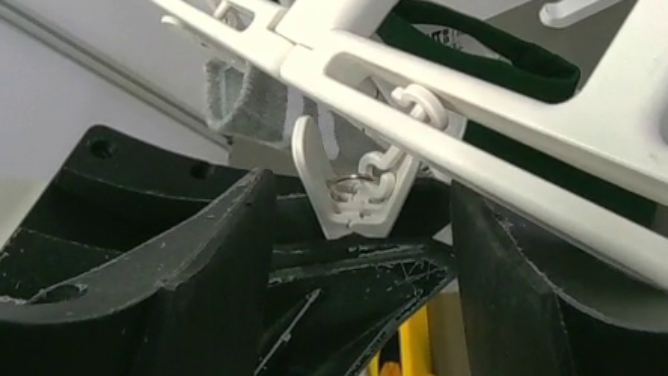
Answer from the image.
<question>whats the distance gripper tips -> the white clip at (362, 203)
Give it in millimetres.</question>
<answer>Around 15 millimetres to the white clip at (362, 203).</answer>
